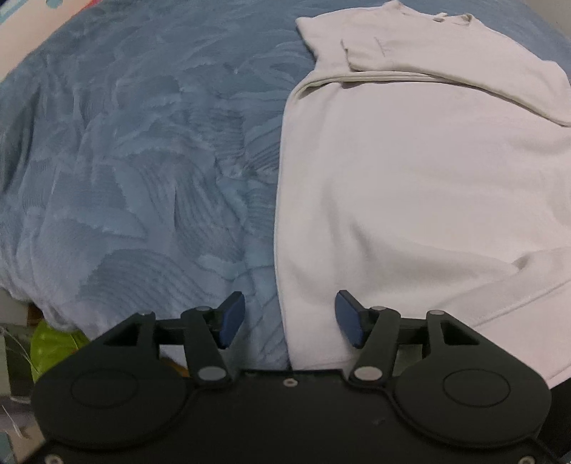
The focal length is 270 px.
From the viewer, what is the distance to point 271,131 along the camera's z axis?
0.729 ft

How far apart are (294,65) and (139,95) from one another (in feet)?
0.71

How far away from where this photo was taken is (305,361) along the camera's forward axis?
0.14 metres

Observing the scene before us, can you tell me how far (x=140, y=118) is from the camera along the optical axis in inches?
10.29

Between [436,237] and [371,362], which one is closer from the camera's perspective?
[371,362]

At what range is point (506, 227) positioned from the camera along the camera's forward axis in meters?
0.16

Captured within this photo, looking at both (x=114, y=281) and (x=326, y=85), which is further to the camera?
(x=326, y=85)

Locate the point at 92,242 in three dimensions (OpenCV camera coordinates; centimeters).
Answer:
(-18.2, 0.5, 19.1)

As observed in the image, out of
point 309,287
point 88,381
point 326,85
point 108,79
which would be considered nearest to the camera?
point 88,381

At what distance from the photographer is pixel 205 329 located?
3.41 inches

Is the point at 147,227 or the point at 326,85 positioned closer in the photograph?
the point at 147,227

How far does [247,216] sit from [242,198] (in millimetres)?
17

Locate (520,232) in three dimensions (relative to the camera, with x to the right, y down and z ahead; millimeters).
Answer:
(185, -3, 160)

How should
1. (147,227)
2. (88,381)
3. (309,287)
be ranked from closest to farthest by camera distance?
(88,381) < (309,287) < (147,227)

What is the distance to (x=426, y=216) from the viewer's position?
0.17 m

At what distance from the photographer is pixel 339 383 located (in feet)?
0.19

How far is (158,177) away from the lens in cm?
21.6

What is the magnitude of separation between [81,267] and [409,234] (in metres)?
0.27

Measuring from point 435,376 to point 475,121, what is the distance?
0.857 feet

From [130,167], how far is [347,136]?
0.686ft

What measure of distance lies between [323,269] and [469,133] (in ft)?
0.64

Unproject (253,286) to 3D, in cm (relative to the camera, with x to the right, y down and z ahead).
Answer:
(-2.7, 3.3, 17.2)

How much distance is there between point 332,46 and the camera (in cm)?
27.8
